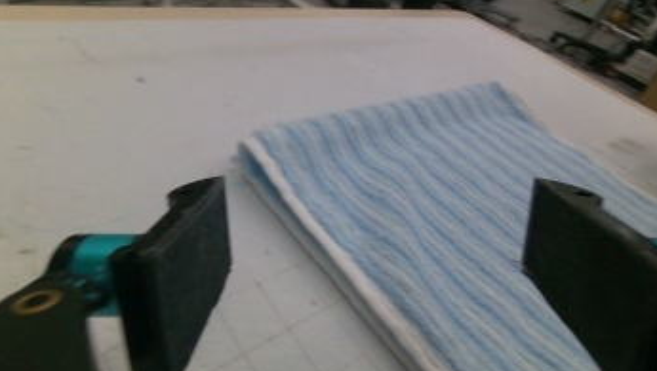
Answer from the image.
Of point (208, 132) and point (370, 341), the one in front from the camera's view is point (370, 341).
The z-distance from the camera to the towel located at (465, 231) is 0.232 meters.
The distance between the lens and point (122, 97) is 0.248 meters.
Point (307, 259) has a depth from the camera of 0.190 meters.
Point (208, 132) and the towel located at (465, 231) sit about 0.159 meters from each other.
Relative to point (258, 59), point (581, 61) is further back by 2.708 meters.
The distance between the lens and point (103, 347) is 0.127 meters.
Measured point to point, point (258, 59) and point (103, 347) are 0.254 meters apart.
